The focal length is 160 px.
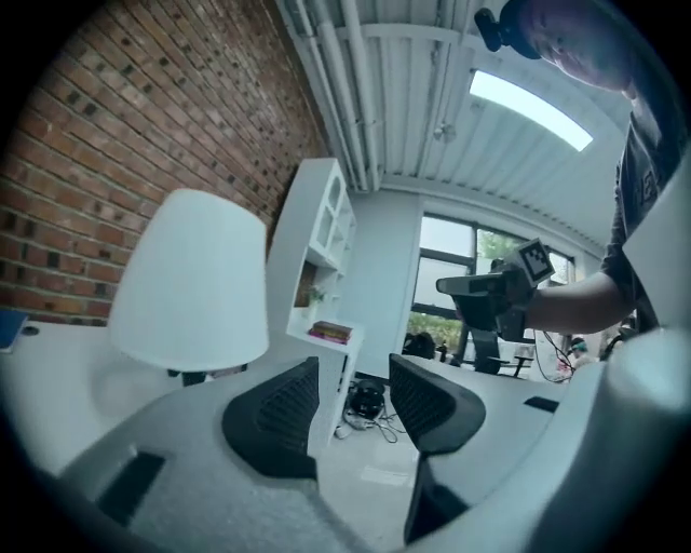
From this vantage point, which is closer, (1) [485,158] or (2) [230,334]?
(2) [230,334]

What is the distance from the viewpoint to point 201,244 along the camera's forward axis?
0.412 feet

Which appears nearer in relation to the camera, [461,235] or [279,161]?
[279,161]

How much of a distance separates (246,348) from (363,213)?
2380 mm

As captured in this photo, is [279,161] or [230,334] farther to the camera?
[279,161]

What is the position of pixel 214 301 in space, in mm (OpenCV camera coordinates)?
(-132, 24, 130)

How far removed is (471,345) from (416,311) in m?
1.02

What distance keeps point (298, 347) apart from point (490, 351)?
210.4 cm

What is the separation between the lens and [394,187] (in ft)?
7.20

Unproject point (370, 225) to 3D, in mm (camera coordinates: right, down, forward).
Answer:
(284, -737, 2244)

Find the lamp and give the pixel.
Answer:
[190,282]

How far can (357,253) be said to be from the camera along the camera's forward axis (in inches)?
86.21

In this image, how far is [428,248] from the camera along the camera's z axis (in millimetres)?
2394

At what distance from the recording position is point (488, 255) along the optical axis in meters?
2.17

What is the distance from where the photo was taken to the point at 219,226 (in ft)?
0.46

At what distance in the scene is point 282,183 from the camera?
0.98 metres

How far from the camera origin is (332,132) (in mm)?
1330

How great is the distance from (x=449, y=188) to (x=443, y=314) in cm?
187.8
